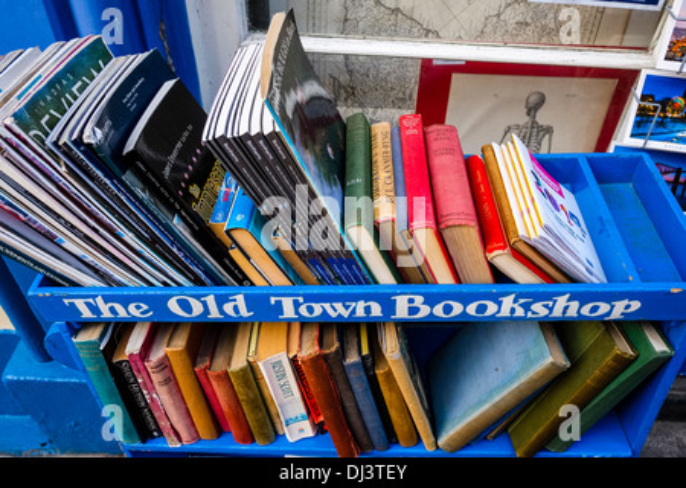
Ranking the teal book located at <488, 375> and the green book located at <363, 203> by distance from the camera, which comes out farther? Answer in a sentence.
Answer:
Of the teal book located at <488, 375> and the green book located at <363, 203>, the one farther from the camera is the teal book.
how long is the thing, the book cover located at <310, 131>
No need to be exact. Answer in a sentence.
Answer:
End to end, the book cover located at <310, 131> spans about 265 mm.
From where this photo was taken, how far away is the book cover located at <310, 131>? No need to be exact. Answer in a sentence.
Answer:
In camera coordinates, the book cover located at <310, 131> has a depth of 714 mm.
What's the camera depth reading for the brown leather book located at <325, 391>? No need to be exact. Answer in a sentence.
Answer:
The camera is separated from the brown leather book located at <325, 391> by 795 mm.
